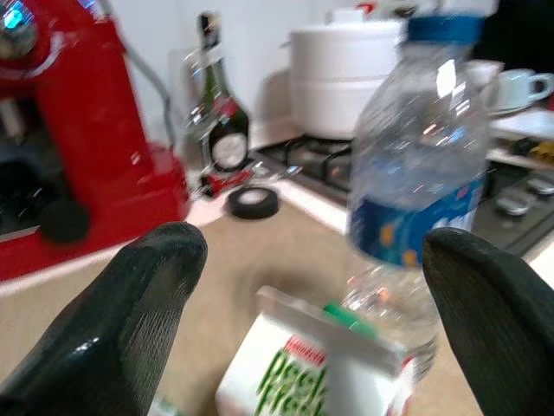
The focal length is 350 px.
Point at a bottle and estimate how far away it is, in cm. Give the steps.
Position in the image: (421, 142)
Opposite edges: (352, 177), (477, 203)
Size in pixels = √((477 − 352)² + (203 − 177)²) = 128 px
Actual size ≈ 6.3 cm
Distance from the camera = focal length × actual size ÷ size in pixels = 350 × 6.3 ÷ 128 = 17.2 cm
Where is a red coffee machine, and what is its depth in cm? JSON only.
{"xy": [66, 172], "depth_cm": 37.7}
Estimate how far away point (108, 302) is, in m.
0.061
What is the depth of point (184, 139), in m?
0.559
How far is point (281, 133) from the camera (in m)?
0.722
